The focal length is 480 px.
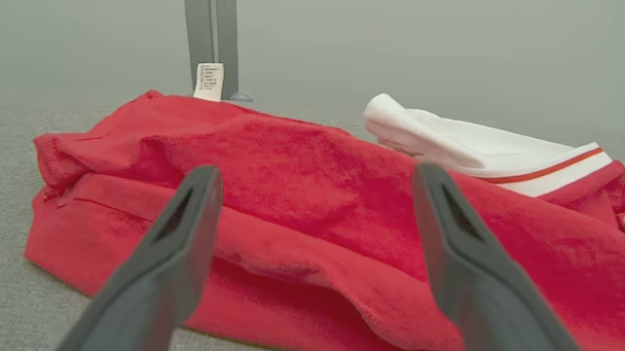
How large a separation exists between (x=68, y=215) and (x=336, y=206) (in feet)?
0.47

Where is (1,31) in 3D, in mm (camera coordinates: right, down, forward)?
(-501, -231, 737)

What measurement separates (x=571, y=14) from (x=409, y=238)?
1.952 ft

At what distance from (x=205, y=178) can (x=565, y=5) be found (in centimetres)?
72.7

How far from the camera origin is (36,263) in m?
0.26

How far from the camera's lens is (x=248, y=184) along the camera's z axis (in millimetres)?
254

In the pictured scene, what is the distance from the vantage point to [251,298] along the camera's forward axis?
0.23 m

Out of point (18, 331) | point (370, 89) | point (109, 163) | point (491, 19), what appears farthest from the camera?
point (370, 89)

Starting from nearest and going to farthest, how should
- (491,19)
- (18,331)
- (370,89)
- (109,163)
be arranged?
(18,331), (109,163), (491,19), (370,89)

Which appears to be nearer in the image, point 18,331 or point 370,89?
point 18,331

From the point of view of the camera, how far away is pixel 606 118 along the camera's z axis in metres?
0.77

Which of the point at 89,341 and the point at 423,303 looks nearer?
the point at 89,341

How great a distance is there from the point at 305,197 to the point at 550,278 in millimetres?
122

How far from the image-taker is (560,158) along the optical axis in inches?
11.12

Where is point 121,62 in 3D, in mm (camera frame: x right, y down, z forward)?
(-309, -183, 757)

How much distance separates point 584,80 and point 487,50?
0.16 meters

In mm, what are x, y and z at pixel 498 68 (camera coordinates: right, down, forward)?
(284, -163, 729)

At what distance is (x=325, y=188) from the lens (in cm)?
26.1

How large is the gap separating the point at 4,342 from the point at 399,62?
634 millimetres

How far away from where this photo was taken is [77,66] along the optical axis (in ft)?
2.51

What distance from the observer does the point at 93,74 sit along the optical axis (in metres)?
0.77

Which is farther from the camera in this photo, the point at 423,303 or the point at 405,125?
the point at 405,125

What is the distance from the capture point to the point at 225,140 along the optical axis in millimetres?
258
